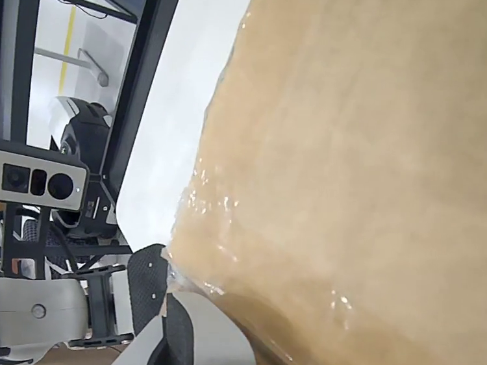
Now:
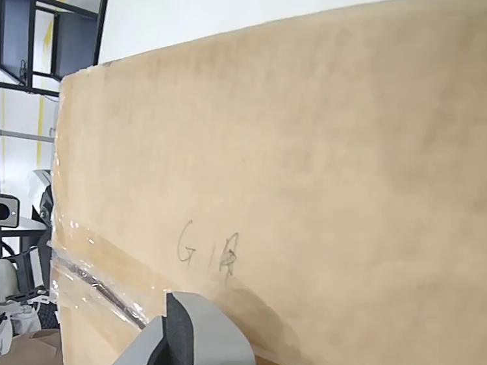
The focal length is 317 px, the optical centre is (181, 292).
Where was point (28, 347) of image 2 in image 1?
hidden
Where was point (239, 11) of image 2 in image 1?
out of view
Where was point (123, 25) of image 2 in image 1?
out of view
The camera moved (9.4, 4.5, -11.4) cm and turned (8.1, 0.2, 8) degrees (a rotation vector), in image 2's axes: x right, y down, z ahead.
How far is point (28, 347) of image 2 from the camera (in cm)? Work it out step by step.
Match in image 1: hidden, so can't triangulate
Depth by eye ≈ 87.9 cm
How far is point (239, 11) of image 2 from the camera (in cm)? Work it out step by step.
Match in image 1: out of view, so can't triangulate
Depth by eye ≈ 26.7 cm
